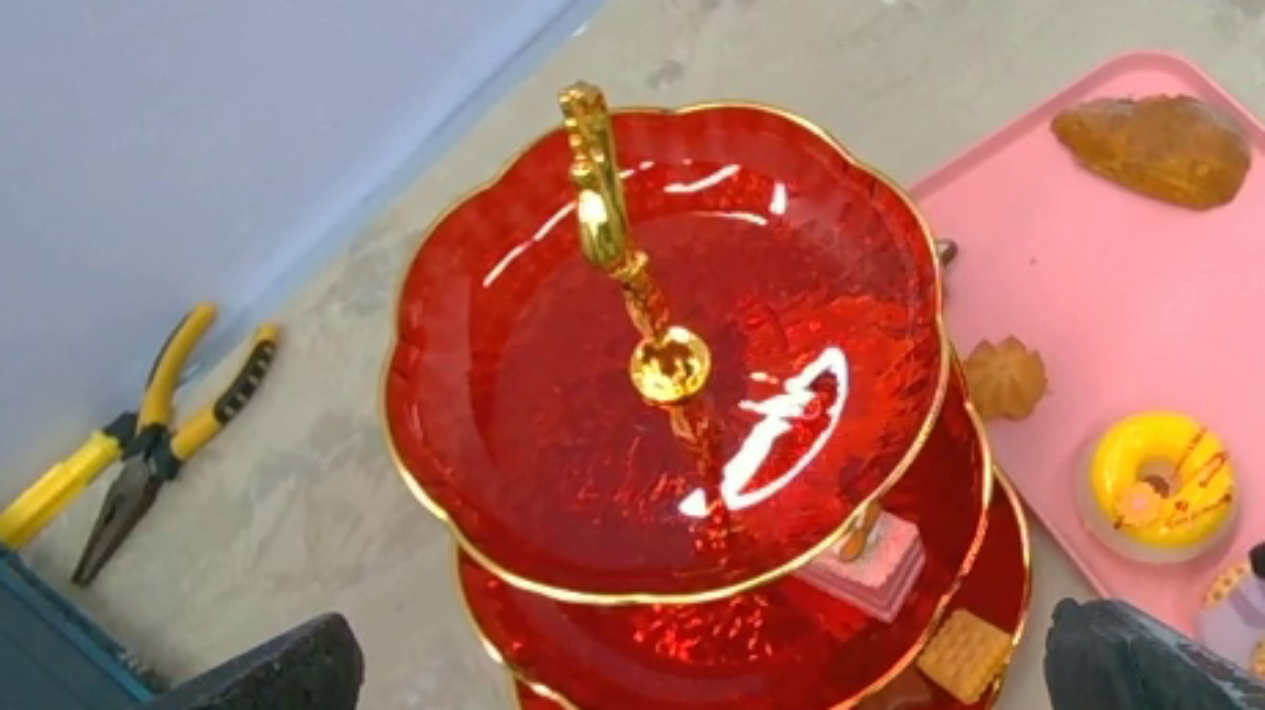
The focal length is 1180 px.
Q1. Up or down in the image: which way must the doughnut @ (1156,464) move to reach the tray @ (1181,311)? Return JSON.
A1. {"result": "up"}

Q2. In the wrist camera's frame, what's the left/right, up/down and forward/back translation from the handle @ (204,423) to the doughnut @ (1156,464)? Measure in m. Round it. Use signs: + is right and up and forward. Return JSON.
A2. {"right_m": 0.47, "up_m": -0.02, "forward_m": -0.09}

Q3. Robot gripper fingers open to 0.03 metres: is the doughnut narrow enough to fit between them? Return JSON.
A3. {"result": false}

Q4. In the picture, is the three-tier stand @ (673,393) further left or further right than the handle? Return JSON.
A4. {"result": "right"}

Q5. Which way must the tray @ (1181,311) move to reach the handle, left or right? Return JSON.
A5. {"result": "left"}

